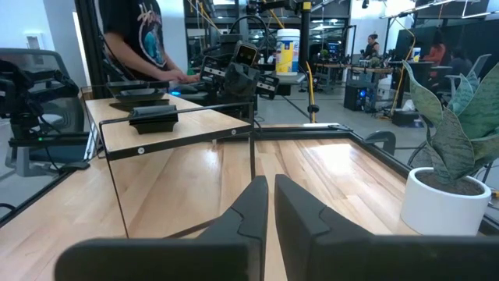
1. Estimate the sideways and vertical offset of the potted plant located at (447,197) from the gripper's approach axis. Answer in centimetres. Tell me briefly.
Move the gripper 25.4 centimetres right and 12.9 centimetres down.
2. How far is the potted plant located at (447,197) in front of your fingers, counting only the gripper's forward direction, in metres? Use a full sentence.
The approach depth from the fingertips to the potted plant located at (447,197) is about 0.189 metres.
